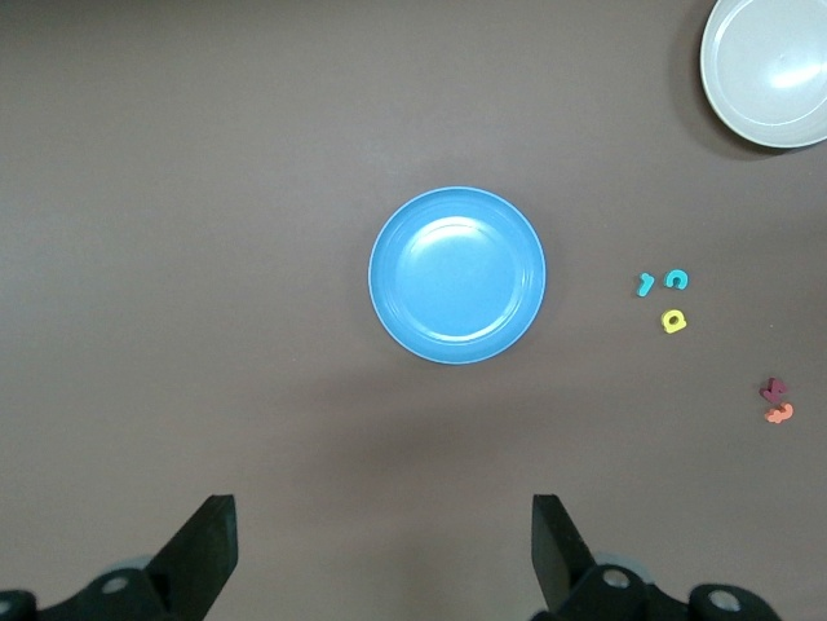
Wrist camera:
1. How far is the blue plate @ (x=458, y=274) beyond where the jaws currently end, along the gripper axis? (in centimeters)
About 41.9 cm
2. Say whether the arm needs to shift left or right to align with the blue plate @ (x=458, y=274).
Right
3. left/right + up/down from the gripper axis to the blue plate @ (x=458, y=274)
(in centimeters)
5.6 cm to the right, 7.3 cm up
